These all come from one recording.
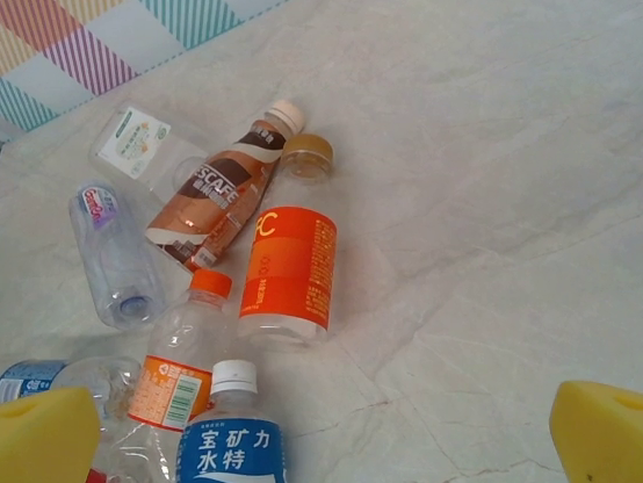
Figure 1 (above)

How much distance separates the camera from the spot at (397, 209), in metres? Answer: 0.332
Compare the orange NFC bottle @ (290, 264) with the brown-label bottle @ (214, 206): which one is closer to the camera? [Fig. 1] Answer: orange NFC bottle
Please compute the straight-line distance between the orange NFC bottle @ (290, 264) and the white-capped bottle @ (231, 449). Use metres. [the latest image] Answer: 0.113
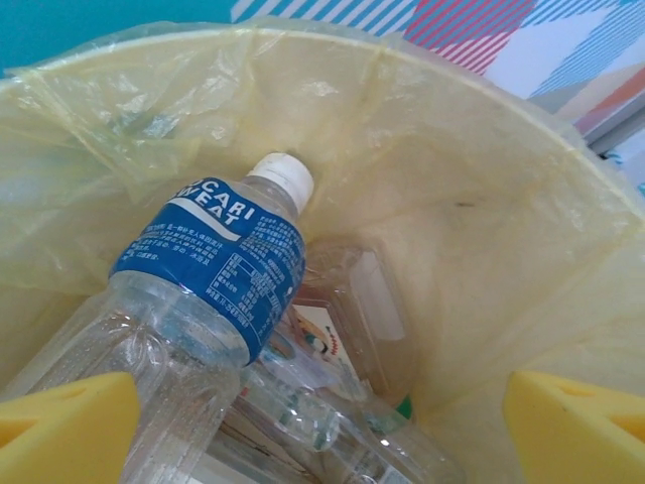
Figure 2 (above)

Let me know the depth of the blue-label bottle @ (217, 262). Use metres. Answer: 0.127
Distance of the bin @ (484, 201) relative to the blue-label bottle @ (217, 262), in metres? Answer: 0.117
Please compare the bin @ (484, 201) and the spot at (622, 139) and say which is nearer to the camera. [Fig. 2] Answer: bin @ (484, 201)
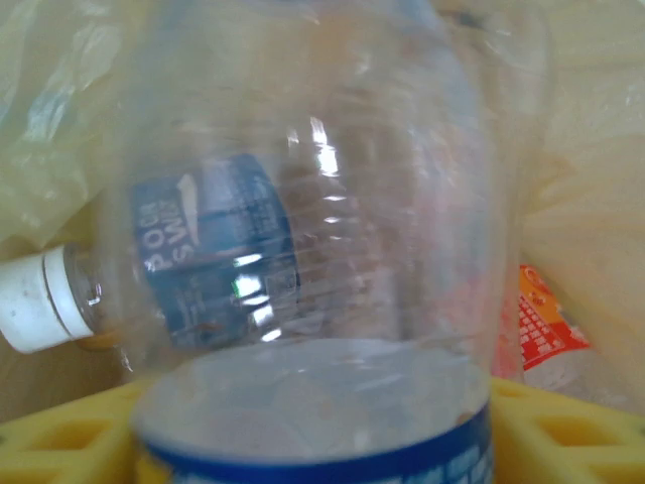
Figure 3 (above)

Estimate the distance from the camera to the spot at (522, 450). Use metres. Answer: 0.064
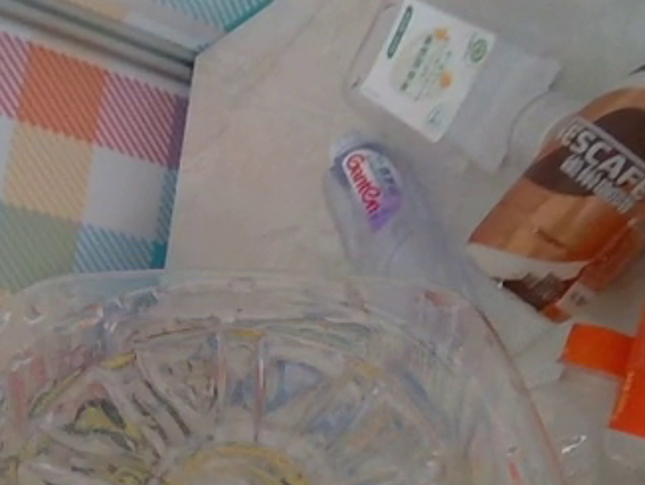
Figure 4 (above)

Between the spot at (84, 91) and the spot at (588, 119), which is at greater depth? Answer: spot at (84, 91)
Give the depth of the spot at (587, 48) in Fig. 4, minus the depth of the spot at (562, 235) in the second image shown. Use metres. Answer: 0.277
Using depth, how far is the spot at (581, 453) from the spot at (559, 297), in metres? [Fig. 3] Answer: 0.121
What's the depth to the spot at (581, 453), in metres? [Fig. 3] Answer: 0.057
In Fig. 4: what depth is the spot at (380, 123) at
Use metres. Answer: 0.469
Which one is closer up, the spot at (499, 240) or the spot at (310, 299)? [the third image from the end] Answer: spot at (499, 240)
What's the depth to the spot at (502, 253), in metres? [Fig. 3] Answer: 0.123
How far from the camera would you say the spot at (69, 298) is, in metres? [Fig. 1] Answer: 0.479
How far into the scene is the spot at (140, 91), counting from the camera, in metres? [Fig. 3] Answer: 0.141
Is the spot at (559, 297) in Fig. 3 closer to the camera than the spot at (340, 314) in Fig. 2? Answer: Yes.
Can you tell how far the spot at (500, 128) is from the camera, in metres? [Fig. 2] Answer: 0.142
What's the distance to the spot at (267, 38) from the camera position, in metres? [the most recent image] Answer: 0.713
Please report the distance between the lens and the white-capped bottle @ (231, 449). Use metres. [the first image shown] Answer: 0.259
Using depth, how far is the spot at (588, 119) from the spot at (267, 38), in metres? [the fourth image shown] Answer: 0.422
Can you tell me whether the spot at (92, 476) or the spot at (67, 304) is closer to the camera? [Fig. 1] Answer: spot at (92, 476)
